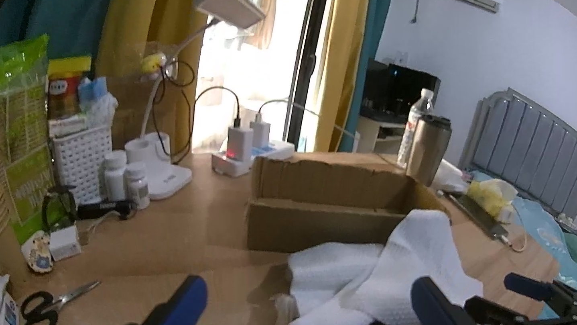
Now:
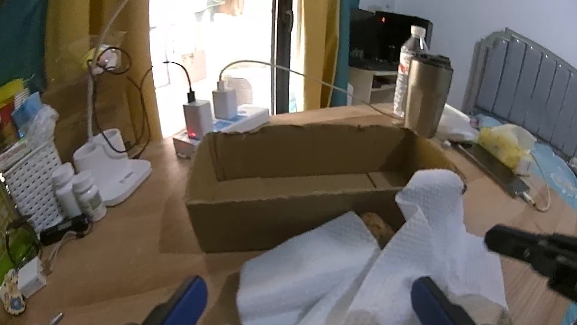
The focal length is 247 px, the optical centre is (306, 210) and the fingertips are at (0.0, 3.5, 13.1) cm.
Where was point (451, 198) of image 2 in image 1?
[439, 228]
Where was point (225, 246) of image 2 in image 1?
[267, 245]
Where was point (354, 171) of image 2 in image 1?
[365, 206]
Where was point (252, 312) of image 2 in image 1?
[302, 282]
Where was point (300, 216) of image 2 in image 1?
[331, 229]
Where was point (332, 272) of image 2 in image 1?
[359, 265]
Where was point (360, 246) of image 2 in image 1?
[376, 253]
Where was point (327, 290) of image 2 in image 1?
[353, 276]
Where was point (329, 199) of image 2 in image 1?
[355, 218]
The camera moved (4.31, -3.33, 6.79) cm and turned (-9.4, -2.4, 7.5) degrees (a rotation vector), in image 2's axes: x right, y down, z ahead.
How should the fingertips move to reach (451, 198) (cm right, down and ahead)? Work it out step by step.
Same point in image 1: (439, 228)
Lens distortion: large, but it mostly cancels out here
Without the rotation = (439, 228) rotated by (9.4, 2.4, -7.5) degrees = (452, 169)
Shift in y = 169 - 198 = -29 px
Pixels from centre = 169 - 210 = -41 px
Depth = (focal length * move down - pixels from centre * move ahead) / shift = (247 * (-3.33) - (-41) * 6.79) / (-29) = (-822.51 - (-278.39)) / (-29) = -544.12 / (-29) = 18.8 cm
Right of the camera ≈ 12.6 cm
Down from the camera ≈ -1.1 cm
From the fingertips = (right, down, depth) - fingertips = (12.6, -1.1, 18.8) - (0.0, 3.5, 13.1) = (12.6, -4.6, 5.7) cm
Is that point where the fingertips would close? no
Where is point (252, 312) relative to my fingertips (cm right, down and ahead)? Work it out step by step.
Same point in image 1: (302, 282)
Lens distortion: too large to triangulate
Depth ≈ 13.7 cm
Right of the camera ≈ -3.2 cm
Down from the camera ≈ 6.1 cm
From the fingertips = (right, down, depth) - fingertips = (-3.2, 6.1, 13.7) - (0.0, 3.5, 13.1) = (-3.2, 2.6, 0.6) cm
Is that point where the fingertips would close? no
